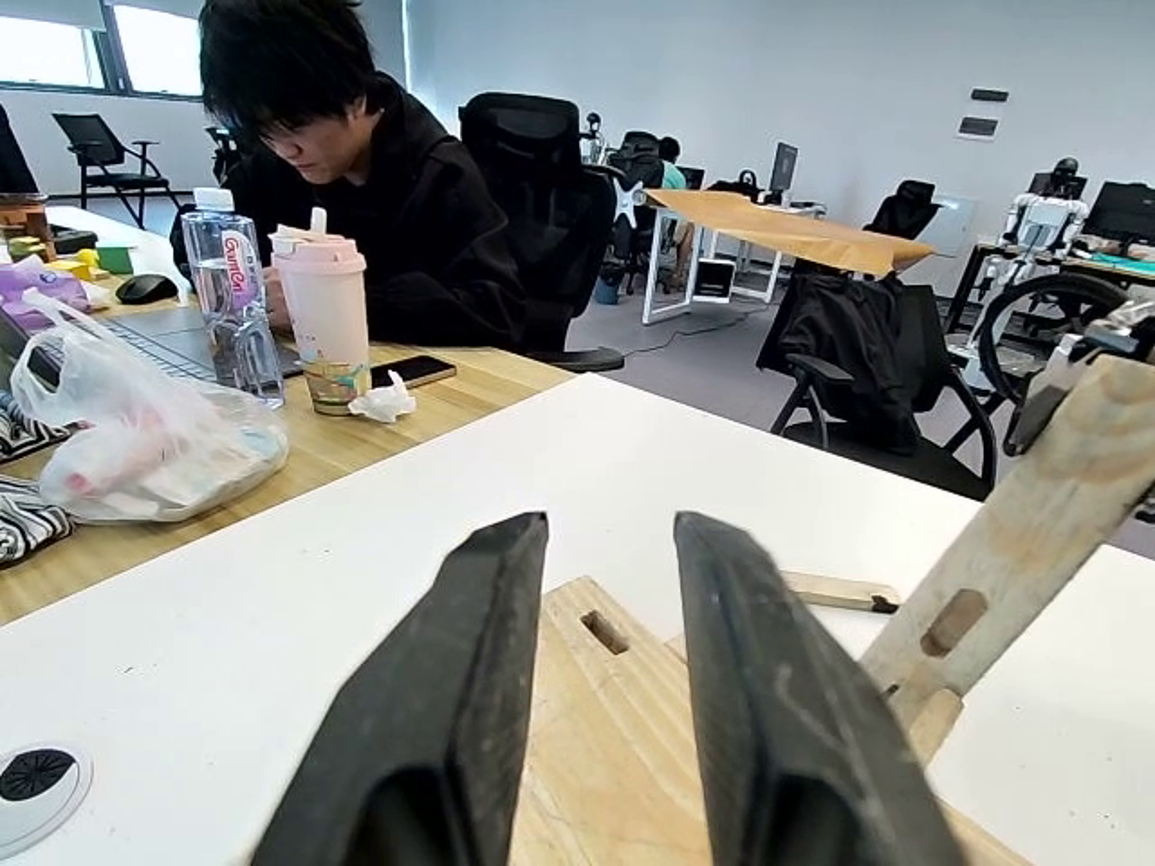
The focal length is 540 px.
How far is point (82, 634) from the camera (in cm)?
30.0
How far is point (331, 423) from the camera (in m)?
0.55
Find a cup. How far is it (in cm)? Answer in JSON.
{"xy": [318, 266], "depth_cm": 52.2}
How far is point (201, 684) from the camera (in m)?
0.29
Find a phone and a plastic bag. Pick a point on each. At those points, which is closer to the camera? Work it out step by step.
Phone: at (419, 370), depth ~ 68.5 cm
Plastic bag: at (166, 450), depth ~ 43.1 cm
Comparison: 43.1 < 68.5
Closer: plastic bag
